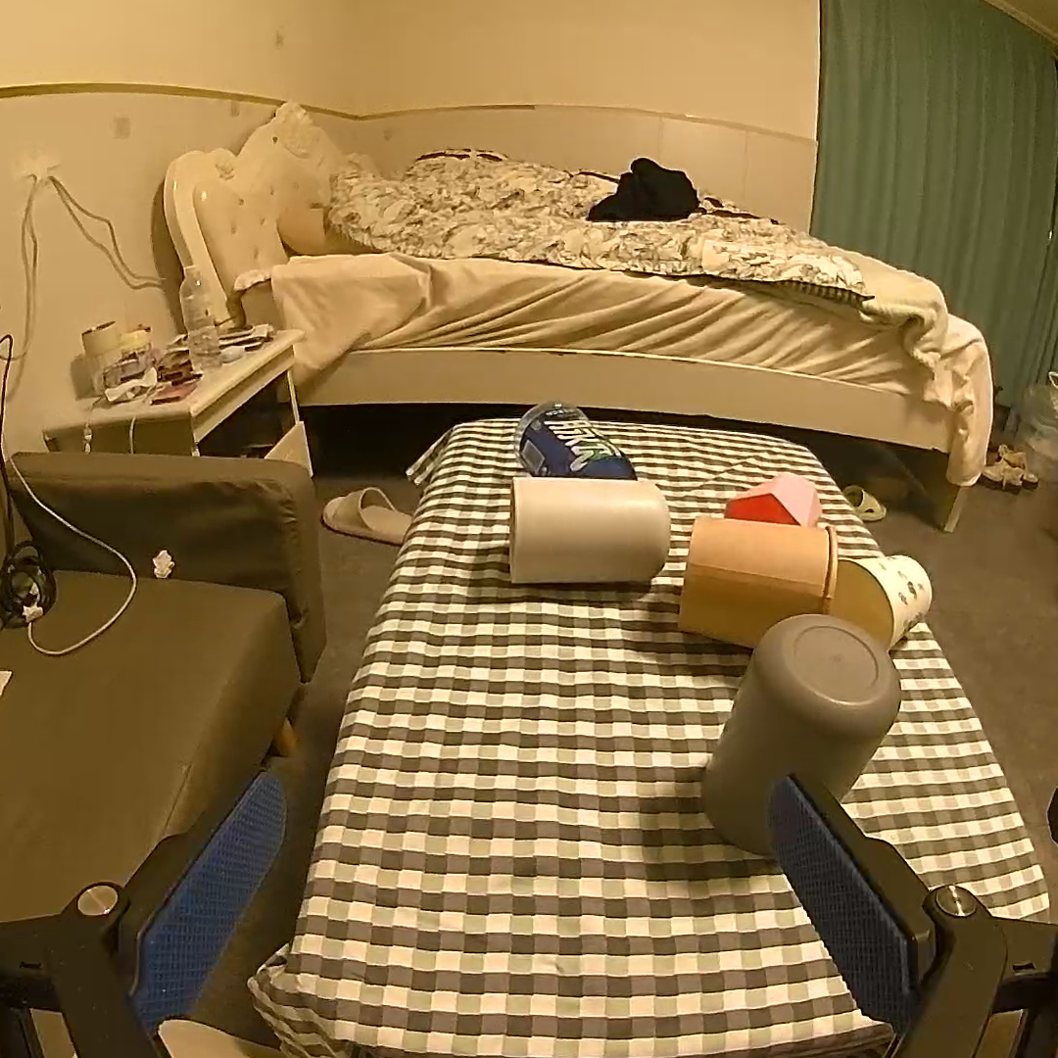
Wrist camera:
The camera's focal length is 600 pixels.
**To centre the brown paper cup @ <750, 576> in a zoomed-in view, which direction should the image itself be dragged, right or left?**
left

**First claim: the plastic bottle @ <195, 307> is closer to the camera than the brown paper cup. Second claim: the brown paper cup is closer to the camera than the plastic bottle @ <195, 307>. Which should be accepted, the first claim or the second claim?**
the second claim

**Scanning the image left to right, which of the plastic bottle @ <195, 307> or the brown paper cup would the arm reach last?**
the brown paper cup

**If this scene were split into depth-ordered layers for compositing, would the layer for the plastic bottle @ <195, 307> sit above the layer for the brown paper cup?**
no

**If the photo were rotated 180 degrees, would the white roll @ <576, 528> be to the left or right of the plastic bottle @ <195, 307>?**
left

